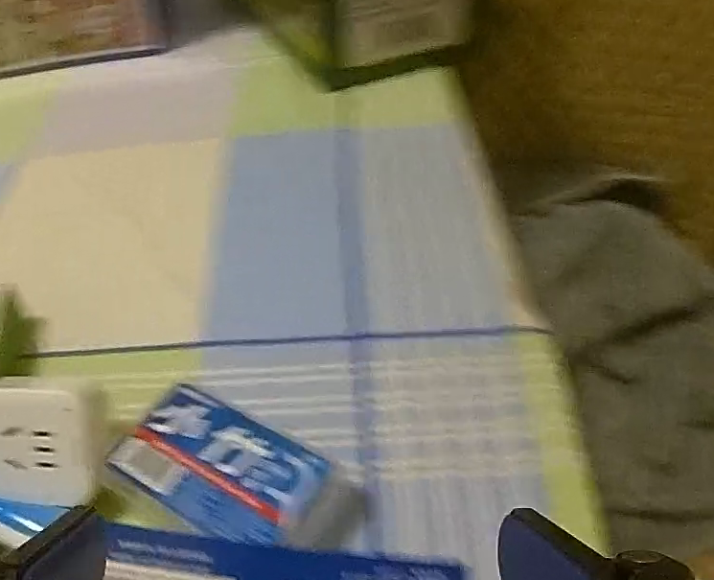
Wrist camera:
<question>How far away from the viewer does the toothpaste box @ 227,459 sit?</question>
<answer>256mm</answer>
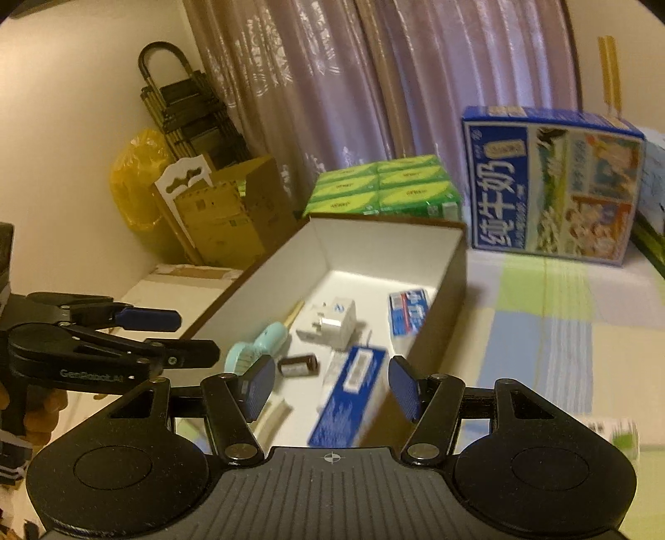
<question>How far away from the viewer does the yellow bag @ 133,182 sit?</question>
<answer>1139mm</answer>
